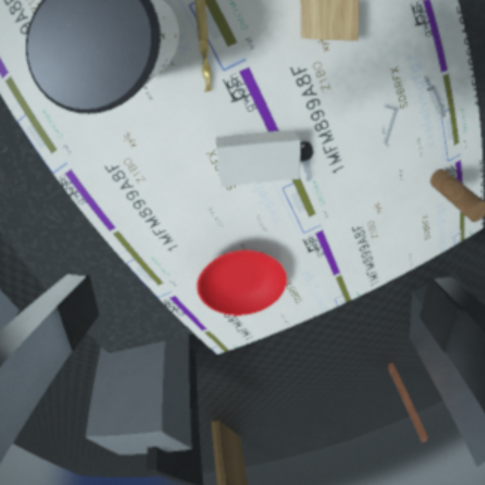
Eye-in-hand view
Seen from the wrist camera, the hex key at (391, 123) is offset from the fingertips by 0.13 m right.
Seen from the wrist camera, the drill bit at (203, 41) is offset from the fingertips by 0.04 m left.
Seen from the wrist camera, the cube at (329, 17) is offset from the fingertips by 0.05 m right.
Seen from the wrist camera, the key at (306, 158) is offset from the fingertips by 0.04 m right.
